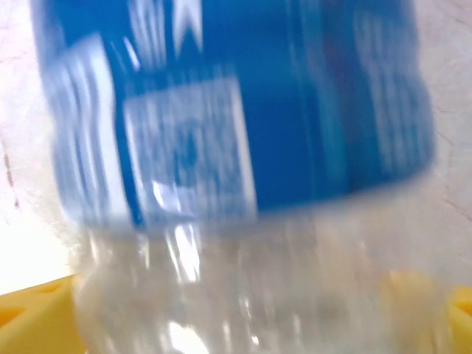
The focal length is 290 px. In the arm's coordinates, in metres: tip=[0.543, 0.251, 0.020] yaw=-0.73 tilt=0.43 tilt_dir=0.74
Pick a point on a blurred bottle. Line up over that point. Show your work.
Blurred bottle: at (236, 111)
Going straight down, the gripper lands at: (236, 283)
Error right in the image ≈ 0.000 m
Error up in the image ≈ 0.057 m
Image right, in the arm's axes = (cos(yaw), sin(yaw)) = (cos(-0.73), sin(-0.73)) = (0.745, -0.667)
Image up, in the arm's axes = (-sin(yaw), cos(yaw)) = (0.667, 0.745)
Move = error right × image right + error up × image up = 0.000 × (0.745, -0.667) + 0.057 × (0.667, 0.745) = (0.038, 0.042) m
Target = tip + move = (0.543, 0.251) + (0.038, 0.042) = (0.581, 0.293) m
Distance to move = √(0.038² + 0.042²) = 0.057 m
Lined up already (within 0.02 m)? 0.057 ≥ 0.02, so no
